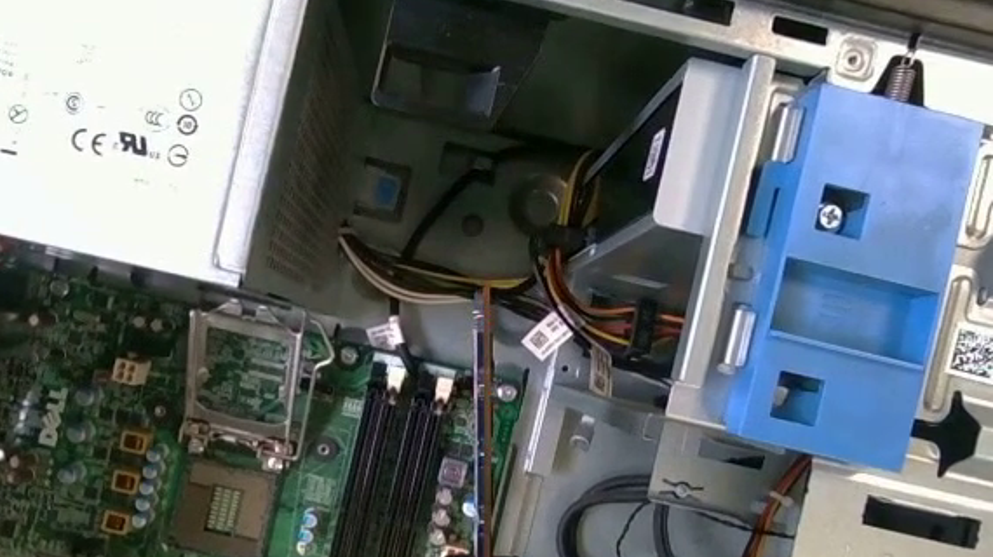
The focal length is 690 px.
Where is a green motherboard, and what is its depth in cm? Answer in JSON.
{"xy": [150, 540], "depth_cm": 30.8}
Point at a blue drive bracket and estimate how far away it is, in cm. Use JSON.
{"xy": [851, 227], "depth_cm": 15.8}
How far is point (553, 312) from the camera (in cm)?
27.9
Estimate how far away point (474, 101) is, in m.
0.17
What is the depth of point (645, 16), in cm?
15.5
